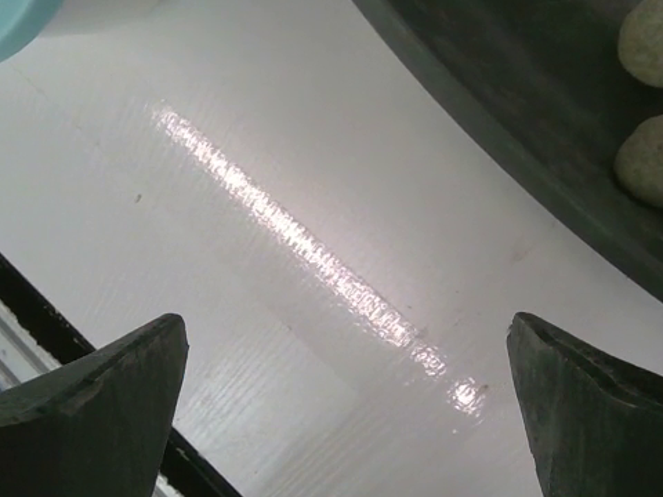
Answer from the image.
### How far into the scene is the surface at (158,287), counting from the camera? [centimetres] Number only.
29.6

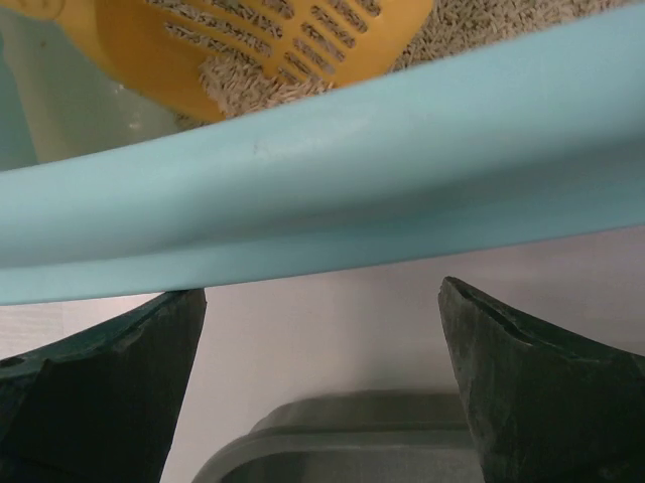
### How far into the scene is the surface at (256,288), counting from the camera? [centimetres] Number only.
21.7

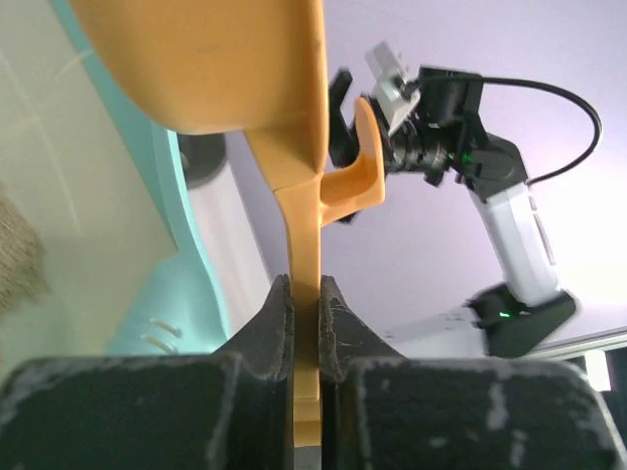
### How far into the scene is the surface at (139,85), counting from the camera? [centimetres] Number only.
7.1

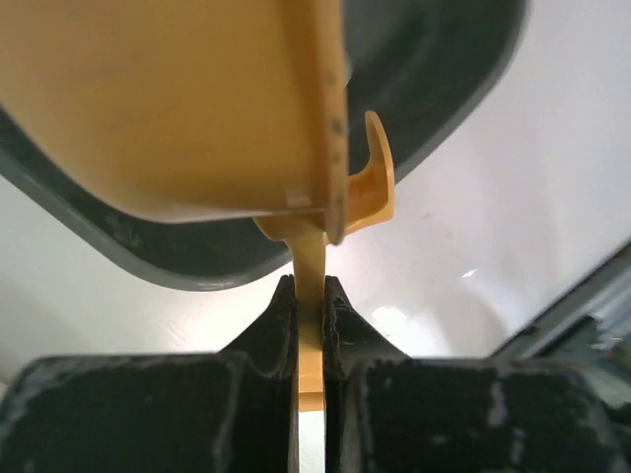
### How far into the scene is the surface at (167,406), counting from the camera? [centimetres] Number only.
3.1

